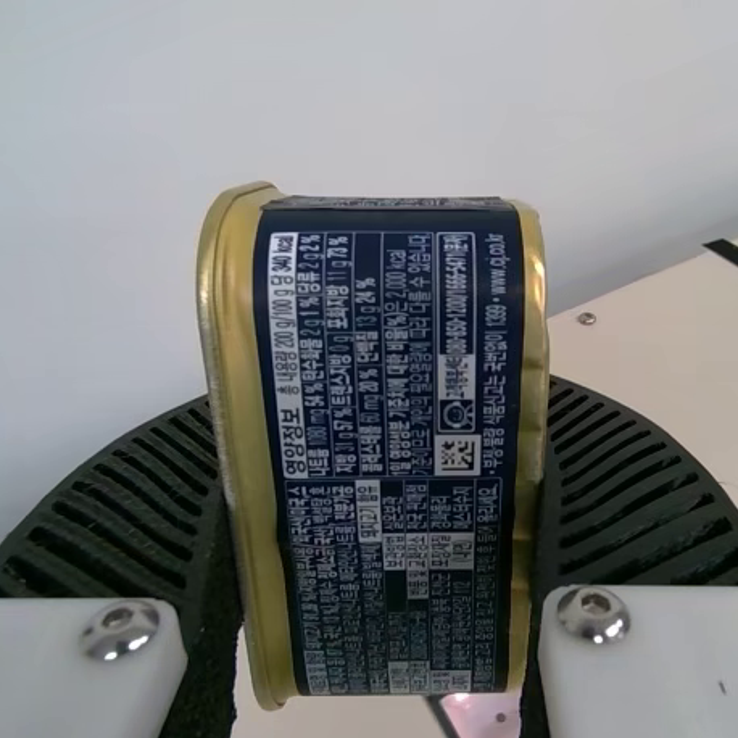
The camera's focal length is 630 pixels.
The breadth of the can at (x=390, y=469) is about 4.8 cm.
